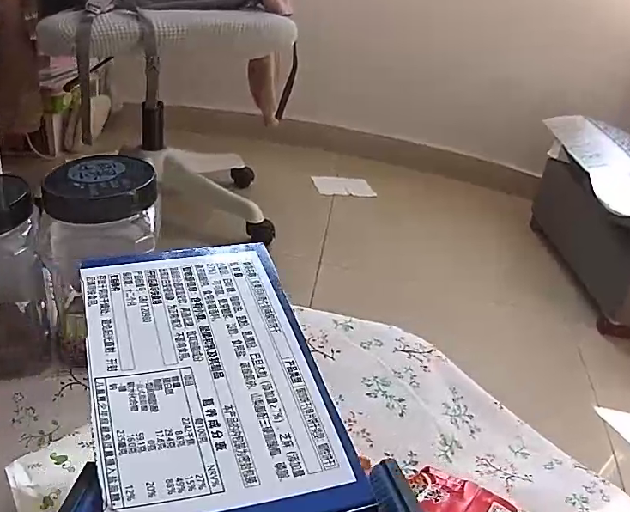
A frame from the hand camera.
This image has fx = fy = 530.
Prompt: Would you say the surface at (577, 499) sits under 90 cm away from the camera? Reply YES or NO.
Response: YES

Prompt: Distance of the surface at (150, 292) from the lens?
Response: The surface at (150, 292) sits about 13.7 cm away.

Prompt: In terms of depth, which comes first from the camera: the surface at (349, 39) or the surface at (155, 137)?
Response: The nearer one is the surface at (155, 137).

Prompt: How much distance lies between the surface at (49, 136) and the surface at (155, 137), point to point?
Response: It's about 57.3 cm.

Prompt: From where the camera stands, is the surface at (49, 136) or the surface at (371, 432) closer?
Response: The surface at (371, 432) is the nearer one.

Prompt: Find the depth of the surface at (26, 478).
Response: Roughly 26.5 cm from the viewpoint.

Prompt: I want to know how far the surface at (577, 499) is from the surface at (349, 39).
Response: Around 155.7 cm.

